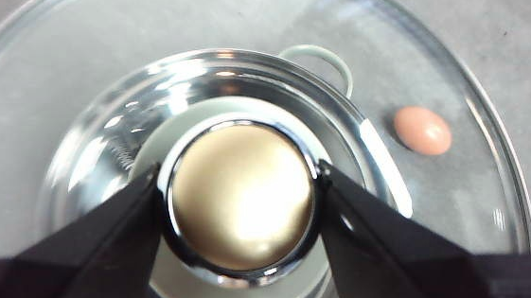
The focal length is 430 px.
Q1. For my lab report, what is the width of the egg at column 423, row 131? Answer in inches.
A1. 2.2 inches

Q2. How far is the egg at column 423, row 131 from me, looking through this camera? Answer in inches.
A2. 17.1 inches

